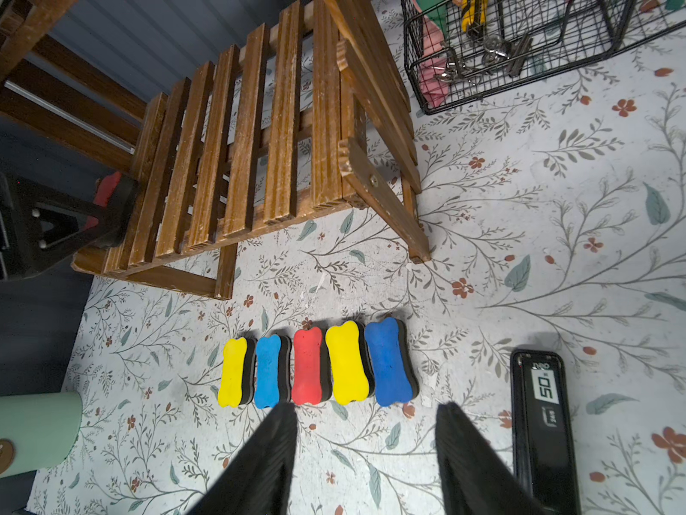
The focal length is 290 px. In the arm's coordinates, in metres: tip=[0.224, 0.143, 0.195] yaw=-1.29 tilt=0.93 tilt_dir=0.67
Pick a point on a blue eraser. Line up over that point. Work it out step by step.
Blue eraser: pixel (385, 335)
Where the gripper would land: (466, 392)
Offset right in the picture: about -0.065 m
Offset up in the picture: about 0.045 m
Picture right, in the arm's axes = (cos(yaw), sin(yaw)) = (cos(-1.29), sin(-1.29)) = (0.277, -0.961)
Picture up, in the arm's axes = (-sin(yaw), cos(yaw)) = (0.961, 0.277)
Move = offset right * picture right + offset up * picture up = -0.065 * (0.277, -0.961) + 0.045 * (0.961, 0.277) = (0.025, 0.075) m
Target = tip + move = (0.224, 0.143) + (0.025, 0.075) = (0.249, 0.218) m
Length of the move = sqrt(0.025^2 + 0.075^2) = 0.079 m
Lined up to begin with (within 0.02 m)? 0.079 >= 0.02, so no
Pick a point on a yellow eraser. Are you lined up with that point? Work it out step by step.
Yellow eraser: pixel (353, 385)
Where the gripper would land: (466, 392)
Offset right in the picture: about -0.100 m
Offset up in the picture: about 0.003 m
Picture right, in the arm's axes = (cos(yaw), sin(yaw)) = (cos(-1.29), sin(-1.29)) = (0.277, -0.961)
Picture up, in the arm's axes = (-sin(yaw), cos(yaw)) = (0.961, 0.277)
Move = offset right * picture right + offset up * picture up = -0.100 * (0.277, -0.961) + 0.003 * (0.961, 0.277) = (-0.025, 0.097) m
Target = tip + move = (0.224, 0.143) + (-0.025, 0.097) = (0.199, 0.240) m
Length of the move = sqrt((-0.025)^2 + 0.097^2) = 0.100 m
Lined up (within 0.02 m)? 0.100 >= 0.02, so no
